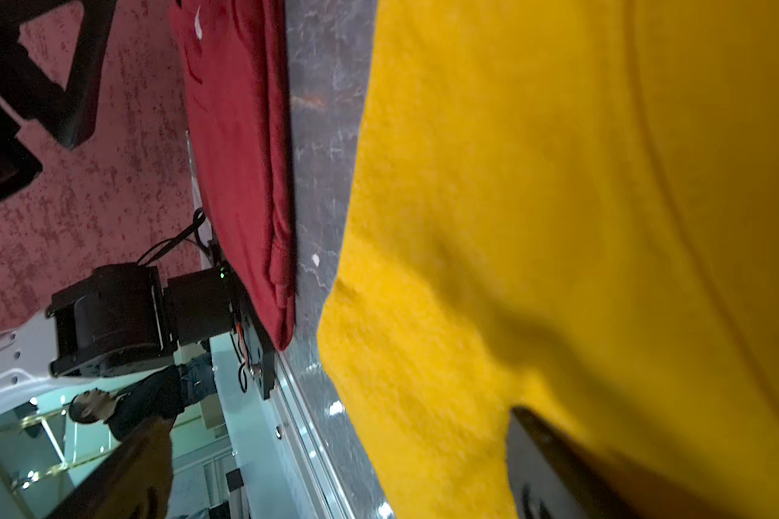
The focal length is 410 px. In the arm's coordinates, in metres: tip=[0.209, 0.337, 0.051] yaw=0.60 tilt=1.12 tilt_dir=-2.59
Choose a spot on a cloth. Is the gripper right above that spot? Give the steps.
Cloth: pixel (632, 241)
Where the gripper would land: (462, 385)
Error right in the image ≈ 0.027 m
Error up in the image ≈ 0.054 m
Image right, in the arm's axes = (cos(yaw), sin(yaw)) = (cos(0.60), sin(0.60)) = (0.825, 0.565)
Image up, in the arm's axes = (-sin(yaw), cos(yaw)) = (-0.565, 0.825)
Move = error right · image right + error up · image up = 0.027 · (0.825, 0.565) + 0.054 · (-0.565, 0.825) = (-0.008, 0.060) m
Target = tip + move = (0.209, 0.337) + (-0.008, 0.060) = (0.201, 0.397) m
Distance to move = √((-0.008)² + 0.060²) = 0.061 m
Lined up (within 0.02 m)? 0.061 ≥ 0.02, so no
